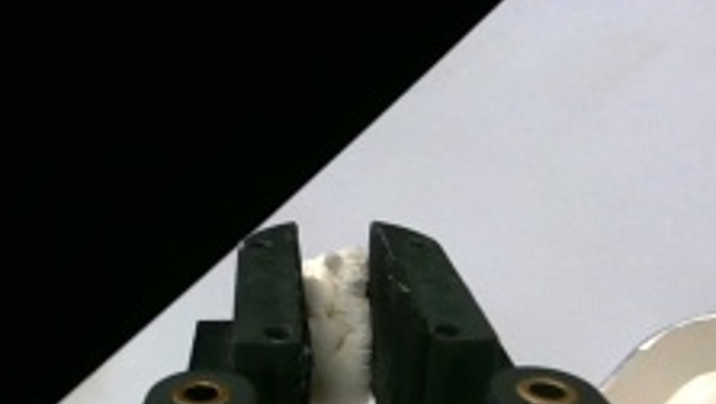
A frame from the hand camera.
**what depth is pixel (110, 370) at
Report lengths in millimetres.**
463

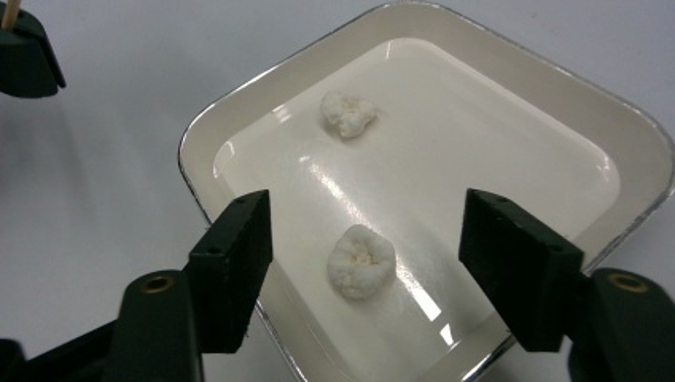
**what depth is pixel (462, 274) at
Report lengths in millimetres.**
121

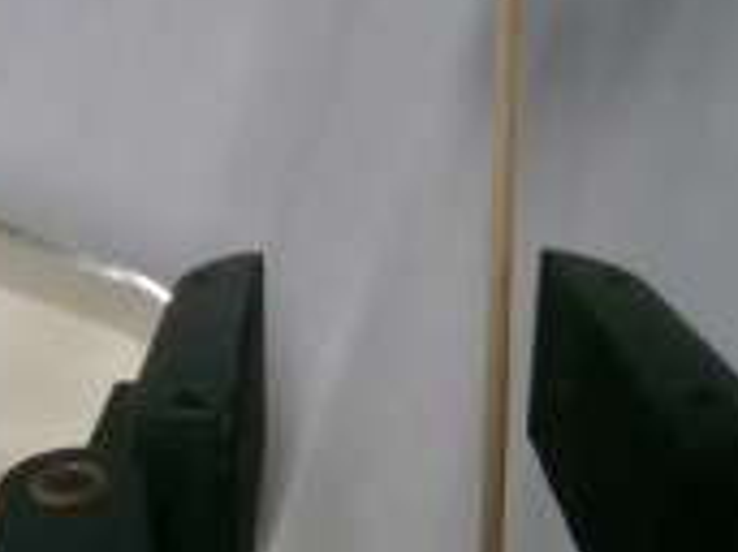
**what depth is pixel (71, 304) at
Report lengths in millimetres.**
151

